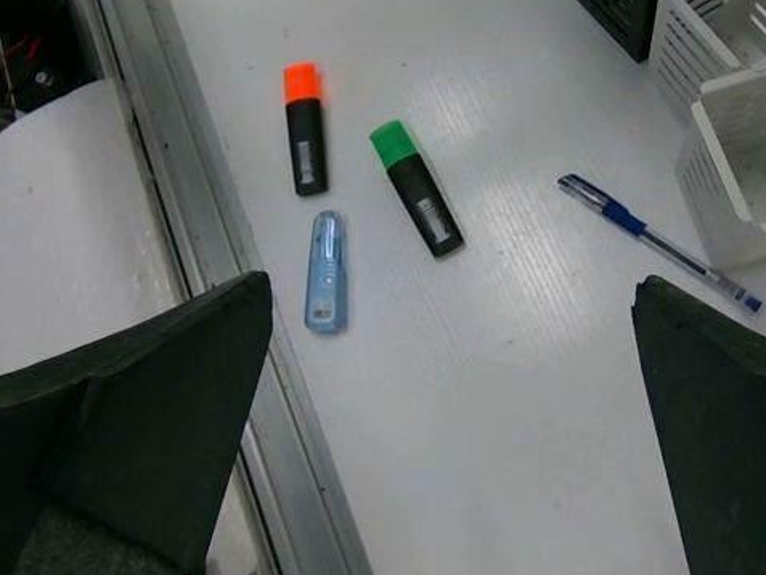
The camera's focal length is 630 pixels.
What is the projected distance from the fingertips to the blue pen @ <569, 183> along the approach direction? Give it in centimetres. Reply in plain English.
For the fingertips to be even with the blue pen @ <569, 183>, the arm must advance 20.7 centimetres.
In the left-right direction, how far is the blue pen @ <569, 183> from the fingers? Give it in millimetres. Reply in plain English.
Laterally, the blue pen @ <569, 183> lies away from the gripper tips by 68 millimetres right.
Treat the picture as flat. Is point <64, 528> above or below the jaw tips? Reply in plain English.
In the picture, point <64, 528> is below the jaw tips.
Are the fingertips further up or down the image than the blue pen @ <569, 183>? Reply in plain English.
In the image, the fingertips appear further down.
